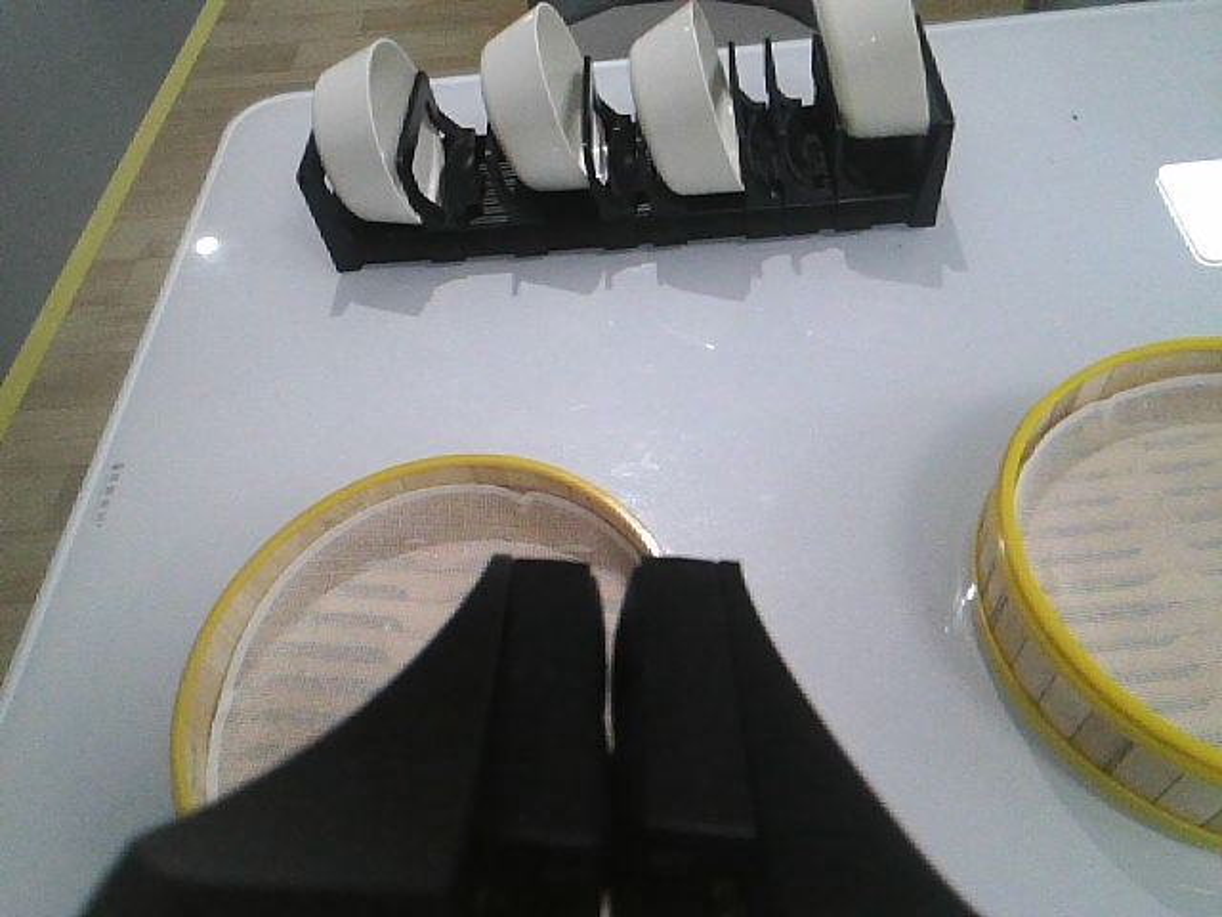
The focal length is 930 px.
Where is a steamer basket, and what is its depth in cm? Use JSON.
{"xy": [1100, 524], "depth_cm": 43.1}
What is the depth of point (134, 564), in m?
0.51
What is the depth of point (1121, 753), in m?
0.36
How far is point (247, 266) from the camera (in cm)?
65.2
